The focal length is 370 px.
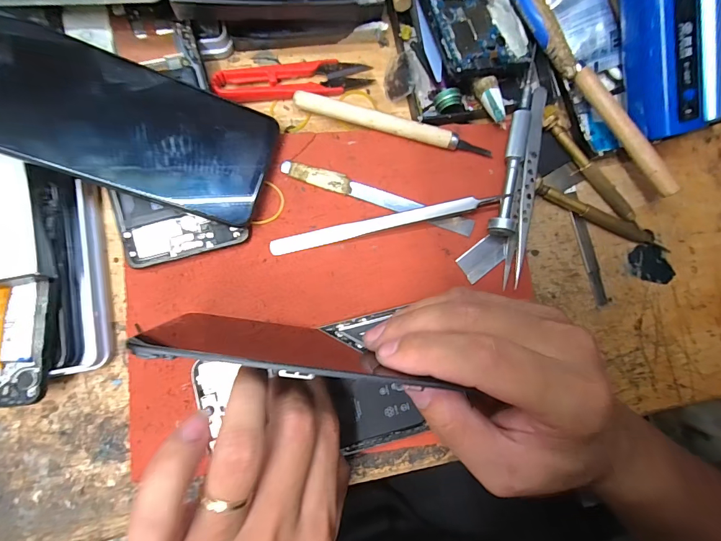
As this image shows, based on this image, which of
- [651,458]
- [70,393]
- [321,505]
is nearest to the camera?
[321,505]

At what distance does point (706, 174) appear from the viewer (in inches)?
10.52

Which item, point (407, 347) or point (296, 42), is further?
point (296, 42)

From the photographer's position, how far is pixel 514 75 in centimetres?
26.1

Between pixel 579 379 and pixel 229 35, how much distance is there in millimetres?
270

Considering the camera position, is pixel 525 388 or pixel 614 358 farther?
pixel 614 358

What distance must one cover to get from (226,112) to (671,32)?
26.6cm

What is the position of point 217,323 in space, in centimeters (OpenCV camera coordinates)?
(-8.8, 3.3, 23.0)

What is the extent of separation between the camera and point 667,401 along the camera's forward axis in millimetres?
253

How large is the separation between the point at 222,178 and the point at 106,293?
0.326ft

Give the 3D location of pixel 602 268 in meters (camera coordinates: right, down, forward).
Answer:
(0.167, -0.001, 0.258)

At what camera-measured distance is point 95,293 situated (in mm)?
218

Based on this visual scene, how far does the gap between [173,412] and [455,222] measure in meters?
0.209

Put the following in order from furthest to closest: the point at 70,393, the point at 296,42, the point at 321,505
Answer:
the point at 296,42, the point at 70,393, the point at 321,505

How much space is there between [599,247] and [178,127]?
0.915ft

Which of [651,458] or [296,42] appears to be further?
[296,42]

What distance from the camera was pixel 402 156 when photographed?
0.248m

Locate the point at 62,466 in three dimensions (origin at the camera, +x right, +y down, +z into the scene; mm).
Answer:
(-173, 114, 217)

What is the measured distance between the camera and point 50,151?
0.191m

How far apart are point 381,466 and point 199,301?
0.500ft

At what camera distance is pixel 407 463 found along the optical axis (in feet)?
0.770

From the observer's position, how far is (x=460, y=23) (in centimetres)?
22.8

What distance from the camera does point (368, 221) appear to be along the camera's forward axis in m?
0.240
